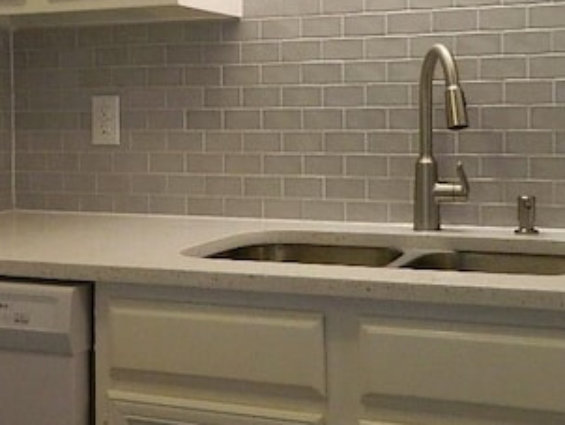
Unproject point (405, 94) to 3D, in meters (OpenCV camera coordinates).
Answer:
(0.30, -0.29, 2.02)

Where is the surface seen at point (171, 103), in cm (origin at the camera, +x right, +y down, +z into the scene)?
(-30, -29, 228)

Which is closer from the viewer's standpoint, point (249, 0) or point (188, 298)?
point (188, 298)

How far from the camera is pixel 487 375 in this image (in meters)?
1.40

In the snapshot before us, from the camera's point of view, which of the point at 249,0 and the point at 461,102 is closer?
the point at 461,102

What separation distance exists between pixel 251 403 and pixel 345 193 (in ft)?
2.26

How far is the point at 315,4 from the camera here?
82.3 inches

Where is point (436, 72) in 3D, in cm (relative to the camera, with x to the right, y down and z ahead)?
(37, -33, 198)

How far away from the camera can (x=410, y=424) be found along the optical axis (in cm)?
147

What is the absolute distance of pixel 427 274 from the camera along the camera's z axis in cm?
146

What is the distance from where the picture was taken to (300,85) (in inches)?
83.9

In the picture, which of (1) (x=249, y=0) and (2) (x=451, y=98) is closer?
(2) (x=451, y=98)

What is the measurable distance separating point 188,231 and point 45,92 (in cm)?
69

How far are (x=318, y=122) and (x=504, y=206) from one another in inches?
19.8

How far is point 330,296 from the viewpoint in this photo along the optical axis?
149 centimetres

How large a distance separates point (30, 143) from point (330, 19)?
970 mm

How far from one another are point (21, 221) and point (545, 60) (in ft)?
4.55

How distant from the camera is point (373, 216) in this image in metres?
2.09

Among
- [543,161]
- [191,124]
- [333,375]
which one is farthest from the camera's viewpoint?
[191,124]

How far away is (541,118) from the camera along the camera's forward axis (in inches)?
74.9

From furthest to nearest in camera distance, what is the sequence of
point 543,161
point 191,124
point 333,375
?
1. point 191,124
2. point 543,161
3. point 333,375

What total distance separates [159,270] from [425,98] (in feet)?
2.36

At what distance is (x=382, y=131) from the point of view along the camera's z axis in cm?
206
